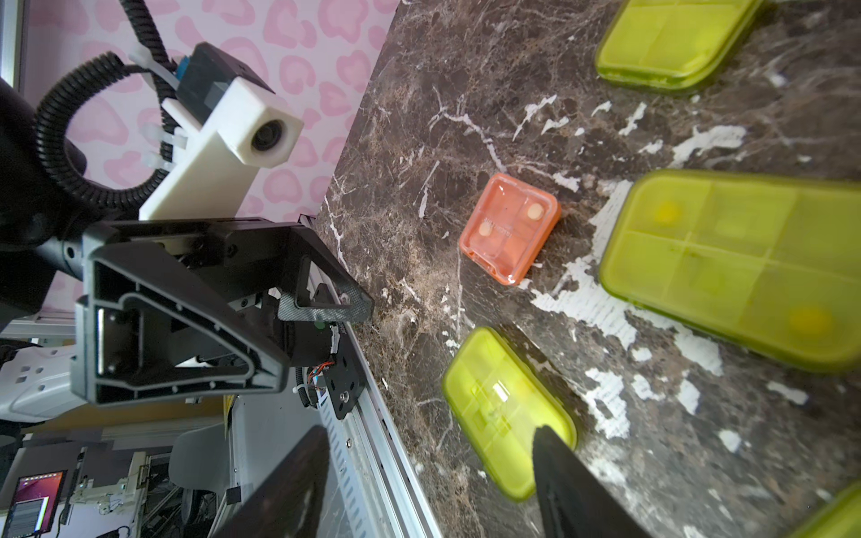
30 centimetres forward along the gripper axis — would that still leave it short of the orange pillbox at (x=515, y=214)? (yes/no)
no
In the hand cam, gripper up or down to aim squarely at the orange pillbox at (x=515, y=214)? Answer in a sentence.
Go up.
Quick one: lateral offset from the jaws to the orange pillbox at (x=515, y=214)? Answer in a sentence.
It comes to 6.6 centimetres right.
